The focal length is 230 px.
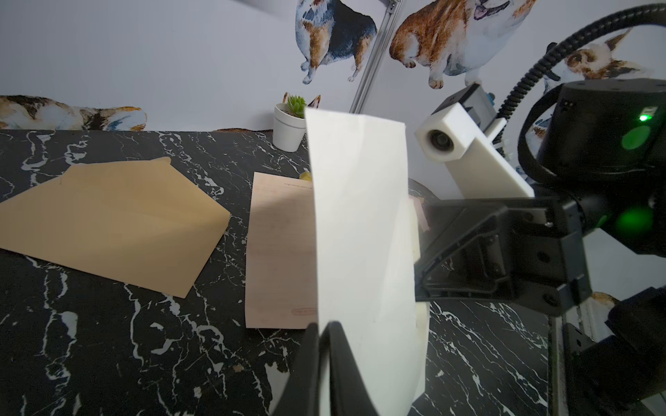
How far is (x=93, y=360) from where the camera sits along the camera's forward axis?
18.2cm

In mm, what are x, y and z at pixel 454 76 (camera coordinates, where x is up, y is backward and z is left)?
(326, -641, -355)

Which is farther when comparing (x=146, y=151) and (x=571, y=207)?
(x=146, y=151)

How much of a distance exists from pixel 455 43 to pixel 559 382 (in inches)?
27.58

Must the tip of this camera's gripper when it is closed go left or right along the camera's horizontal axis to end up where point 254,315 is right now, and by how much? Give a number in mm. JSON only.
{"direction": "left", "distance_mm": 76}

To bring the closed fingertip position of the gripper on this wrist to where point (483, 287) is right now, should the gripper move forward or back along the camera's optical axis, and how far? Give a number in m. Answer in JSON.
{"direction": "forward", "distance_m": 0.065}

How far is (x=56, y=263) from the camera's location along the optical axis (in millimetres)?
223

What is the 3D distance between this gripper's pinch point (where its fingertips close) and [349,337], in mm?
10

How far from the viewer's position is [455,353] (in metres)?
0.298

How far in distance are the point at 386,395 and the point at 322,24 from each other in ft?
2.310

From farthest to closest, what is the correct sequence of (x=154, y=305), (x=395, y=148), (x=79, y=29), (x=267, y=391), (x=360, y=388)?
(x=79, y=29) > (x=154, y=305) > (x=267, y=391) > (x=395, y=148) > (x=360, y=388)

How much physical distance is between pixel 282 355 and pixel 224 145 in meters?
0.408

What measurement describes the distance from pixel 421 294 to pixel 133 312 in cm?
25.2

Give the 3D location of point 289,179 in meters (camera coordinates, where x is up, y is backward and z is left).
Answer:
(0.031, -0.340, 0.054)

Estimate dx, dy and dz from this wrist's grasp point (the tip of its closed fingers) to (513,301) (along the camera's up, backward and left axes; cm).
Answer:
(-1.1, -6.0, -12.5)

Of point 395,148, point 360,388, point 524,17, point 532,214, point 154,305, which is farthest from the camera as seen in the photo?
point 524,17

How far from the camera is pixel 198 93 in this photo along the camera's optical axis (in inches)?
19.41

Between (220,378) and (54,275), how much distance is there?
18.0 cm

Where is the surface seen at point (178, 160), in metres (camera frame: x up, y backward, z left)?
(0.069, -0.405, 0.257)

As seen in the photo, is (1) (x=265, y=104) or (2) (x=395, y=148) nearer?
(2) (x=395, y=148)

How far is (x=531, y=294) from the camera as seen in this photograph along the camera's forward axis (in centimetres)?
14.8

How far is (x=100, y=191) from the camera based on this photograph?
299mm

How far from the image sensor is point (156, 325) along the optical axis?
214 millimetres

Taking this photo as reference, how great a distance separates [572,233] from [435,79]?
2.179 ft

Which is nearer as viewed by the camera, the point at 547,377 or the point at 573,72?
the point at 547,377

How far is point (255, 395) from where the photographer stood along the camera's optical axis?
199mm

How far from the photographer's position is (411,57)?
70.2 cm
